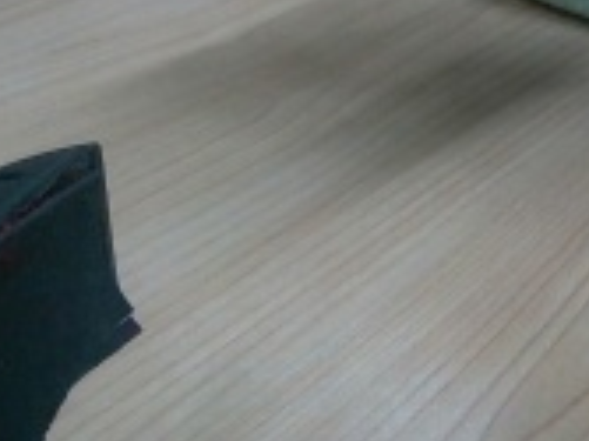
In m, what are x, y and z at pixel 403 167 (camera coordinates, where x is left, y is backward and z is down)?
(-0.031, -0.216, -0.015)

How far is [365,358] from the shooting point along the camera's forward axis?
6.57 inches

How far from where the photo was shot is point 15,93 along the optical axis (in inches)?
10.96

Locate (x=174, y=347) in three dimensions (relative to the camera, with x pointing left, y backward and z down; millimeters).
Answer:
(25, -177, 28)

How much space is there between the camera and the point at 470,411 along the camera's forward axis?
15.2cm

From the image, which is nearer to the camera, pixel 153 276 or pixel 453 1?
pixel 153 276

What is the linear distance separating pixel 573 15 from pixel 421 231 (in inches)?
5.31

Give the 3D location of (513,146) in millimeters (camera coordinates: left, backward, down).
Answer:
(-64, -217, -22)

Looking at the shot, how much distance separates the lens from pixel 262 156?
0.752ft

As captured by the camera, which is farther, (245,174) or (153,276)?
(245,174)

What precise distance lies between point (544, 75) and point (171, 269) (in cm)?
13.7

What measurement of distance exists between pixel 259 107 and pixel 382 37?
0.060 metres

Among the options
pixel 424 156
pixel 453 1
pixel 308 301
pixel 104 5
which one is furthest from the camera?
pixel 104 5

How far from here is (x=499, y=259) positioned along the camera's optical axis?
0.183 m

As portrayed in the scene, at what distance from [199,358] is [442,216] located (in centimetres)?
7.0

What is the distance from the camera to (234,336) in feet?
0.581

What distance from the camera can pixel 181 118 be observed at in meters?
0.251

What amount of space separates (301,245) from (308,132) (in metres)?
0.051

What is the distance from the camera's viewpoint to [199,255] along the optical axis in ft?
0.654

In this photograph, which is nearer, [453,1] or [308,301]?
[308,301]

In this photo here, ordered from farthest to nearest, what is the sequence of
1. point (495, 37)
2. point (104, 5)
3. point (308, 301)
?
point (104, 5) → point (495, 37) → point (308, 301)

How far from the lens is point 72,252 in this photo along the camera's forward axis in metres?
0.088
